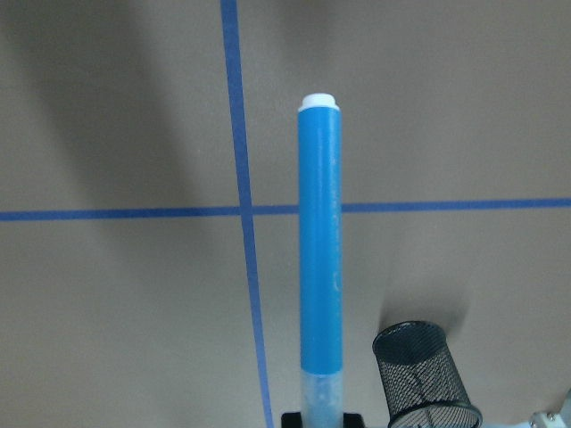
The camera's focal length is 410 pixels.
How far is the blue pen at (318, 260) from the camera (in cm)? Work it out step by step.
True span ≈ 1.3 cm
Edge pixels: (300, 261), (341, 260)
Span in pixels = √((341 - 300)² + (261 - 260)²) = 41 px
Depth = focal length · true span / span in pixels = 410 · 1.3 / 41 = 13.0 cm
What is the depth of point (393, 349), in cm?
44.5
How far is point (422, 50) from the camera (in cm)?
27.5
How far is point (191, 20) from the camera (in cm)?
26.1
